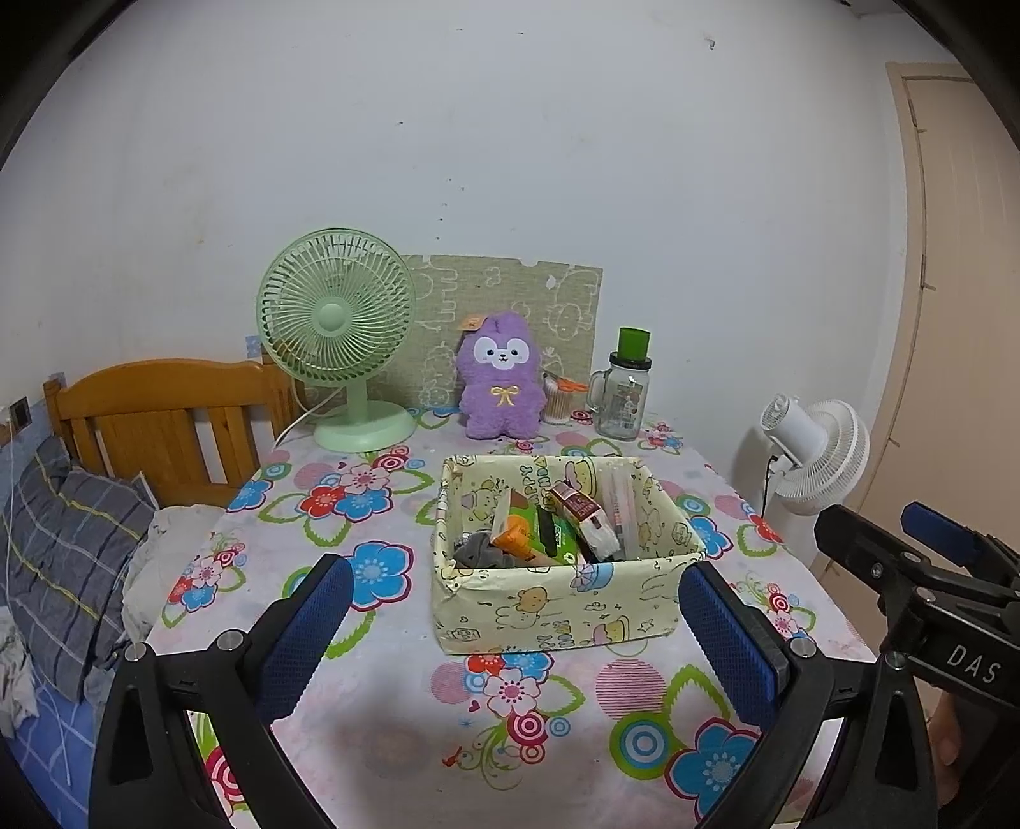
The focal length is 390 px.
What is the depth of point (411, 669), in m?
0.258
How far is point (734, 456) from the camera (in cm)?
89.5
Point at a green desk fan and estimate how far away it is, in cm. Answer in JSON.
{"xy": [335, 306], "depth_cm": 41.7}
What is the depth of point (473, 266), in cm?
63.6
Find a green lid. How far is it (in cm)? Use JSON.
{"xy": [632, 346], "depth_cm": 59.8}
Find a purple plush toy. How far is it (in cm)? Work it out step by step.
Location: (497, 358)
Opposite edges: (464, 380), (536, 373)
Span in the image = √((536 − 464)² + (380 − 373)²) = 72 px
Physical span ≈ 11.8 cm
Distance = focal length × physical span / span in the image = 390 × 11.8 / 72 = 63.9 cm
